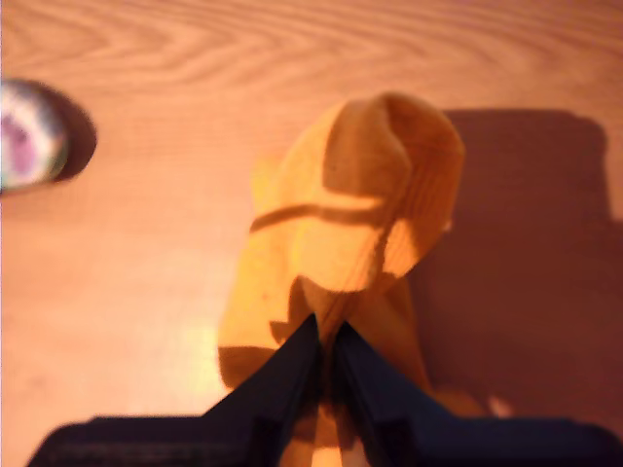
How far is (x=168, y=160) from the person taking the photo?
23.3 cm

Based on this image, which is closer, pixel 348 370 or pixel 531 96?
pixel 348 370

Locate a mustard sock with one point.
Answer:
[360,215]

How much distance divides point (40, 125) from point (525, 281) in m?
0.244

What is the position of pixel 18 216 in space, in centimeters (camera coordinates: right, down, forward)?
(-15.9, -1.0, 23.5)

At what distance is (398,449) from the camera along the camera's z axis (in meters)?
0.061

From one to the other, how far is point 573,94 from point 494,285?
105 mm

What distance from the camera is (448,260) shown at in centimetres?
21.9

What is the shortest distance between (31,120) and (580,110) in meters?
0.267

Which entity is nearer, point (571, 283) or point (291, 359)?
point (291, 359)

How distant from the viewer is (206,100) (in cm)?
23.5

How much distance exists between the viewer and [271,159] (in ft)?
0.745

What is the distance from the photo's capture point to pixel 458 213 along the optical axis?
0.221 meters

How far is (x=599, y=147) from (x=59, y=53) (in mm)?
288

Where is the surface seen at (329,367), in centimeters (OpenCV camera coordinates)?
(0.3, 3.4, 11.5)

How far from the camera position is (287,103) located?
232 millimetres

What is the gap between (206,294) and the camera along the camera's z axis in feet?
0.736
